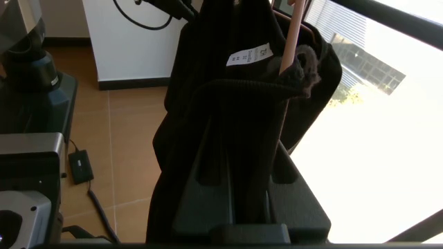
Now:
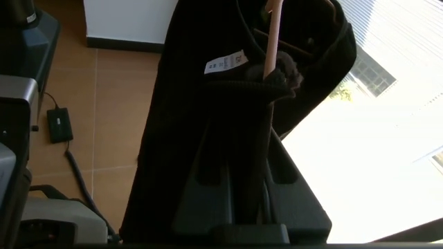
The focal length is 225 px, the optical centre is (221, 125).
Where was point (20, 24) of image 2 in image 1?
[46, 88]
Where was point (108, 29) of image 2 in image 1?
[117, 71]
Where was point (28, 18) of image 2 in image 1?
[52, 82]
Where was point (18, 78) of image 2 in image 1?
[47, 134]
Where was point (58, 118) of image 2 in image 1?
[79, 160]
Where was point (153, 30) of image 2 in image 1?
[159, 64]
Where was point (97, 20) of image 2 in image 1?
[106, 65]
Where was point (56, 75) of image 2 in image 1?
[74, 120]
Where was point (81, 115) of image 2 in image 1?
[99, 155]
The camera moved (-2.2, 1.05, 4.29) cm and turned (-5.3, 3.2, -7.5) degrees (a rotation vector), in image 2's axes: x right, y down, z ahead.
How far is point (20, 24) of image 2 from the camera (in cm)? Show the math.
Match in image 1: (46, 88)
Lens distortion: small
With the camera's turn undone = (46, 88) rotated by (5.3, -3.2, 7.5) degrees = (28, 39)
Disparity in y = 39 − 24 = 15 px
Pixels from centre = 39 − 125 = -86 px
Depth = (focal length × move down − pixels from centre × move ahead) / disparity = (225 × 1.05 − (-86) × 4.29) / 15 = (236.25 − (-368.94)) / 15 = 605.19 / 15 = 40.3 cm
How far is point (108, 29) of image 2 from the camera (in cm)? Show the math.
Match in image 1: (117, 71)
Lens distortion: small
With the camera's turn undone = (117, 71) rotated by (5.3, -3.2, 7.5) degrees = (108, 32)
Disparity in y = 32 − 29 = 3 px, too small to triangulate
Depth ≈ 166.4 cm
